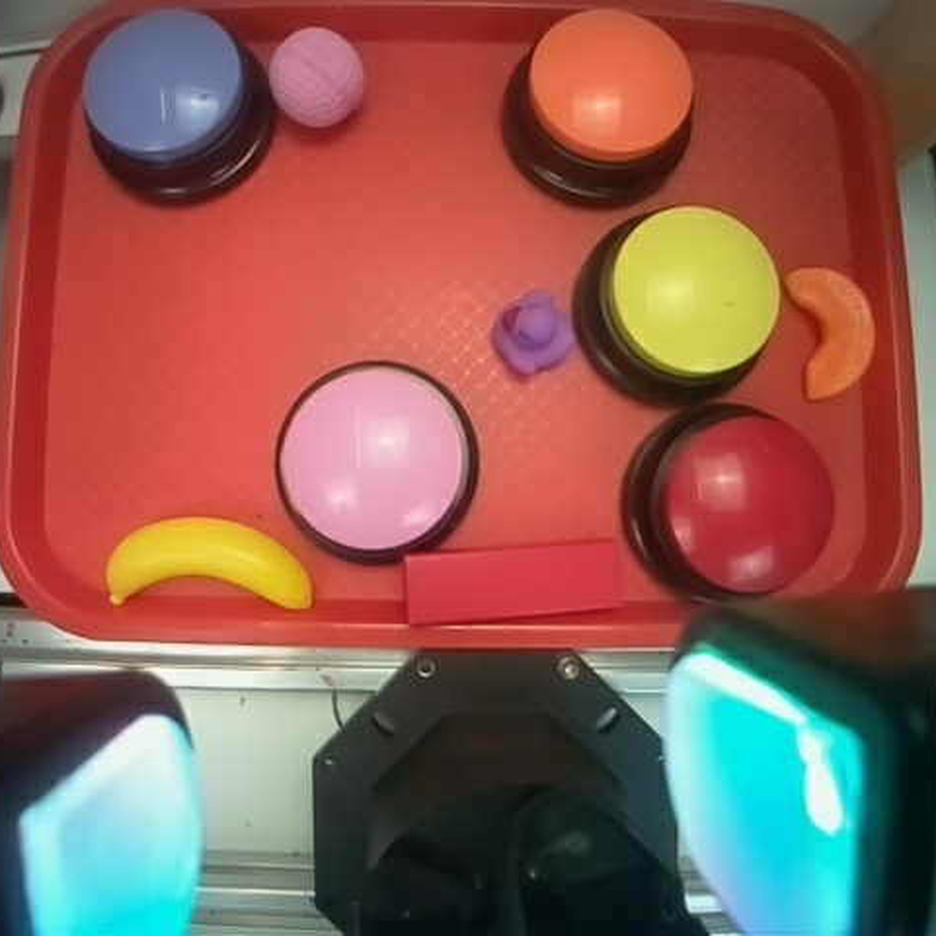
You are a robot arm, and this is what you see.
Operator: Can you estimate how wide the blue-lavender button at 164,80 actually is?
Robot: around 8.2 cm
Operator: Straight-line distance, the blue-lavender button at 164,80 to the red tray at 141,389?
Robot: around 13.1 cm
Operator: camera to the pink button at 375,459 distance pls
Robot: around 24.9 cm
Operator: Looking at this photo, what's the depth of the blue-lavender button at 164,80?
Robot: around 25.9 cm
